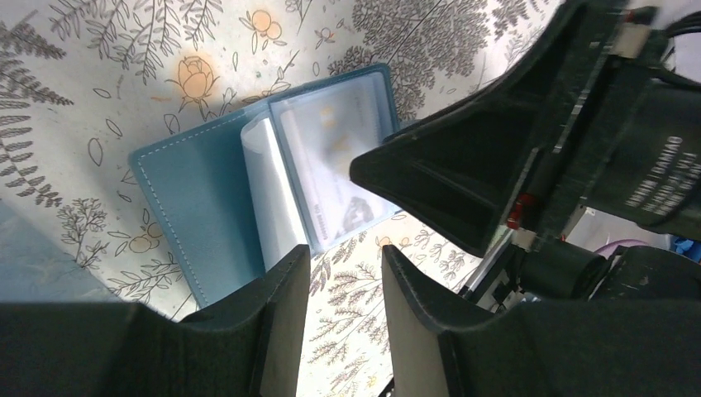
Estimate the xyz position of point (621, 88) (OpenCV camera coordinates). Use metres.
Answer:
(0.088, -0.037, 0.116)

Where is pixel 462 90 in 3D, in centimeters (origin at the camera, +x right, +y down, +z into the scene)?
(8.2, -8.3, 26.5)

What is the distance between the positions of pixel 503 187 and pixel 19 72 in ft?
0.66

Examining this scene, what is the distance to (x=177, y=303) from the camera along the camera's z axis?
199mm

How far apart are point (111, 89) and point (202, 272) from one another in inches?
3.90

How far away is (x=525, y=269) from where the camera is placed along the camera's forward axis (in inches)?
13.51

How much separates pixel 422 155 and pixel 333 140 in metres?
0.07

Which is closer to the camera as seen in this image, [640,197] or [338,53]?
[640,197]

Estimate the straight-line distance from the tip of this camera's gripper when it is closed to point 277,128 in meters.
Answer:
0.08

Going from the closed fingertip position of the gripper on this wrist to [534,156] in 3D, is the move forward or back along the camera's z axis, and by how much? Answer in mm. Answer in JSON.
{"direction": "back", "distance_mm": 20}

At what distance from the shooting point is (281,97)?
189 millimetres

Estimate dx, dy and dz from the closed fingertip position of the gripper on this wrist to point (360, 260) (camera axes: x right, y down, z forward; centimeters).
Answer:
(0.8, 2.4, 11.1)

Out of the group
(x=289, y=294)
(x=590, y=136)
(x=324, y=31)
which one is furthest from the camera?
(x=324, y=31)

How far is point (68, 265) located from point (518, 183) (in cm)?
20.3

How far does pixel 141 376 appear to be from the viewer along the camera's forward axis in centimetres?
3.5

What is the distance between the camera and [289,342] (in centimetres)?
9.7

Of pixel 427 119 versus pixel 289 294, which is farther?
pixel 427 119

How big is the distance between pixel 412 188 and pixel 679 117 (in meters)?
0.10

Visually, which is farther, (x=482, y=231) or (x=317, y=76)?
(x=317, y=76)

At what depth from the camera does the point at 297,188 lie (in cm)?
20.5

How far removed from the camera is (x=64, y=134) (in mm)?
152

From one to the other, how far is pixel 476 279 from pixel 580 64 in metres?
0.27

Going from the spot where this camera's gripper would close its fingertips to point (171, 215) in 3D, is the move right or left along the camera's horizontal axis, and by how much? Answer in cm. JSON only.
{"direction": "left", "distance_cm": 8.8}

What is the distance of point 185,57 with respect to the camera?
16.7 centimetres

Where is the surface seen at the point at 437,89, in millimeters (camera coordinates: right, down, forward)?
(61, -80, 252)

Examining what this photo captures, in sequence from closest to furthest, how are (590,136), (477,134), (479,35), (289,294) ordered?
(289,294) → (590,136) → (477,134) → (479,35)

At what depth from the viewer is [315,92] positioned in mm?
194
